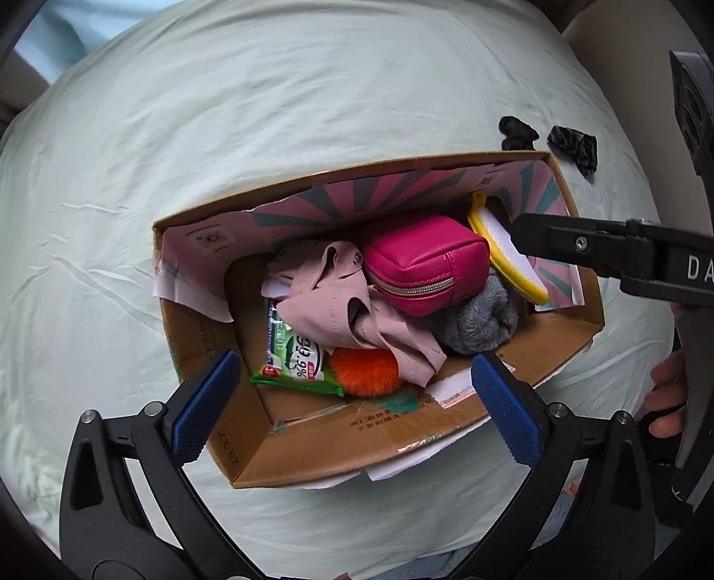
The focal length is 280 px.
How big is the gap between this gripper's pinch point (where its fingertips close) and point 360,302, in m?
0.042

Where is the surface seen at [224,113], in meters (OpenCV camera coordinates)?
(-0.151, -0.185, 0.248)

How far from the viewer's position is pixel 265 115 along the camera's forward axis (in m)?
0.254

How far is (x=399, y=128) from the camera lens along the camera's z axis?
10.63 inches

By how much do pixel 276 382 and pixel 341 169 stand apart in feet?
0.544

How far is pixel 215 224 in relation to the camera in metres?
0.160

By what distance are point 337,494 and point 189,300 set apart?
0.232 m

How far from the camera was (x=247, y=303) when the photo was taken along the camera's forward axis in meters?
0.227

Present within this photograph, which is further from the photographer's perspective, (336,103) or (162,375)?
(336,103)

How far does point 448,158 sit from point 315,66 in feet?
0.777

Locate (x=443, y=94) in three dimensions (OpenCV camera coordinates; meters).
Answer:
(0.111, -0.232, 0.285)

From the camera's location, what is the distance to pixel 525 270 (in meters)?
0.184

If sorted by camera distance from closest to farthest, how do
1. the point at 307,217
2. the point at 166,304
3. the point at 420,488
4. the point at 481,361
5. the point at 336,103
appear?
the point at 481,361 < the point at 166,304 < the point at 307,217 < the point at 420,488 < the point at 336,103

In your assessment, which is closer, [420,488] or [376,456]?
[376,456]

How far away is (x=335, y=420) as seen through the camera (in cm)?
19.3

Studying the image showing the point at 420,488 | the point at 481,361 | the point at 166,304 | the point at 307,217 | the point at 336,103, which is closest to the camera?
the point at 481,361

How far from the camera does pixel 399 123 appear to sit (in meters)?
0.271

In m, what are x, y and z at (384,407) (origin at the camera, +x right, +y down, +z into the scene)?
(0.021, 0.099, 0.189)

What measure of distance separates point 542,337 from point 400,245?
0.155m

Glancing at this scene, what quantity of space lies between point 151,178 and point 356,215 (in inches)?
9.33

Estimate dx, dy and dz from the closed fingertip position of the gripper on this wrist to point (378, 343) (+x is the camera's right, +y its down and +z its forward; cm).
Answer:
(1.3, 0.7, 3.4)

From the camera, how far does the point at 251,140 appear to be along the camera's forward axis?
24.9 cm

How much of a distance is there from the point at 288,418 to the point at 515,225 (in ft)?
0.749

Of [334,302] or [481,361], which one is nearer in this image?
[481,361]

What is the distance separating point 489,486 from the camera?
229 mm

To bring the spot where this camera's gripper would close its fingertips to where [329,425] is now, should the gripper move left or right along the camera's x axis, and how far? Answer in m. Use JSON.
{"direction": "left", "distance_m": 0.021}

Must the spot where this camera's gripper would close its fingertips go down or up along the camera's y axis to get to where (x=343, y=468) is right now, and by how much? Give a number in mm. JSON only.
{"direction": "down", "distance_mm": 77}
